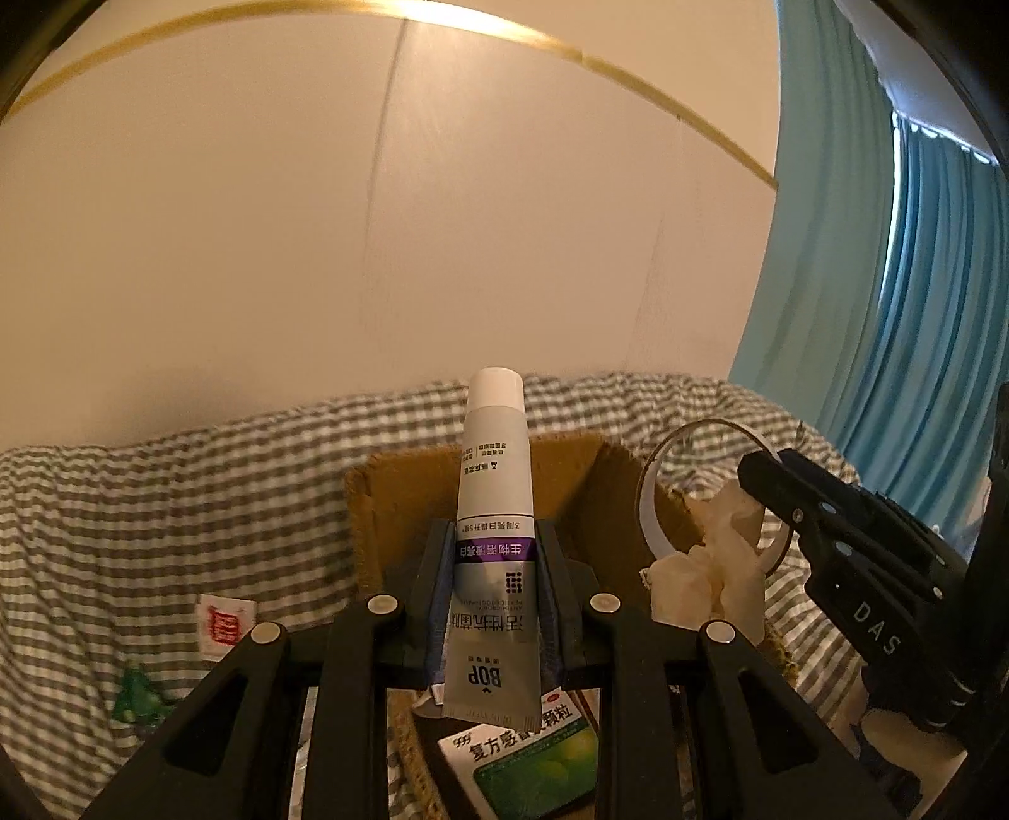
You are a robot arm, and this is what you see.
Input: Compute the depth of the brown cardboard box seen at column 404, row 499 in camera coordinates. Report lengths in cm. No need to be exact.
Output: 30 cm
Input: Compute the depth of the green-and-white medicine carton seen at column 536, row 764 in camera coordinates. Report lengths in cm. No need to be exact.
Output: 16 cm
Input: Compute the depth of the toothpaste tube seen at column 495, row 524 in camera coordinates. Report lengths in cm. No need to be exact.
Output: 11 cm
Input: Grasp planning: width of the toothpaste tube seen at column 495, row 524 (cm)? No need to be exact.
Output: 2 cm
